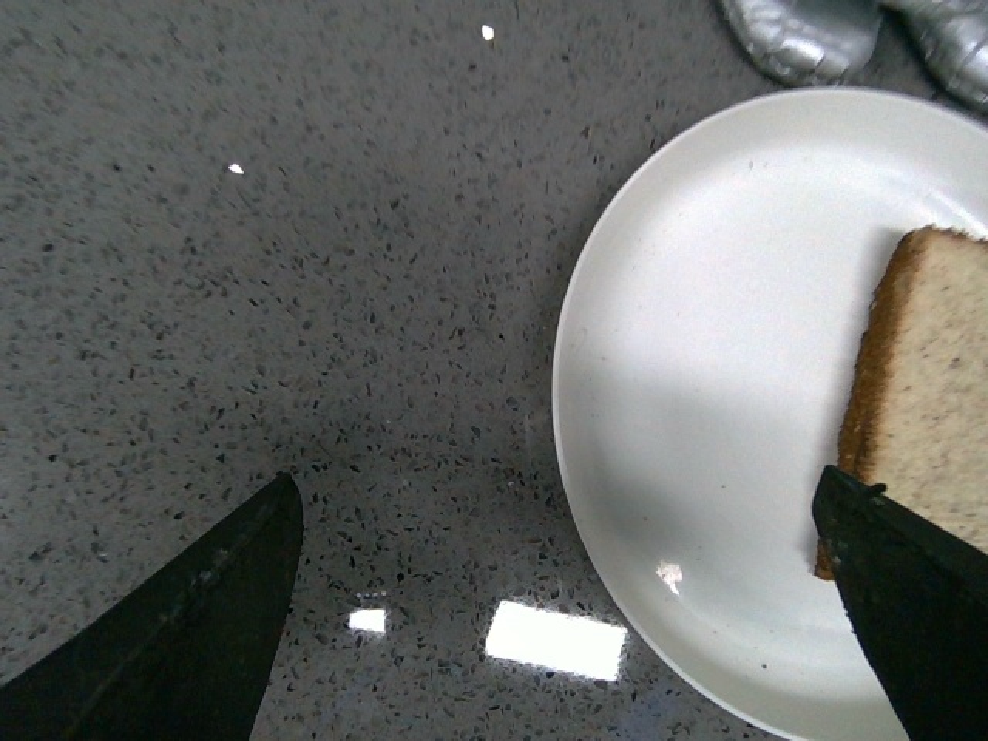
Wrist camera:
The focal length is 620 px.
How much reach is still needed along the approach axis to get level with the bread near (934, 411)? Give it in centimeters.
6.2 cm.

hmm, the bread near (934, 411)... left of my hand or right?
Right.

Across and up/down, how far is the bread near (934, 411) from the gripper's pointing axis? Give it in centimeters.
11.2 cm right / 2.5 cm down.

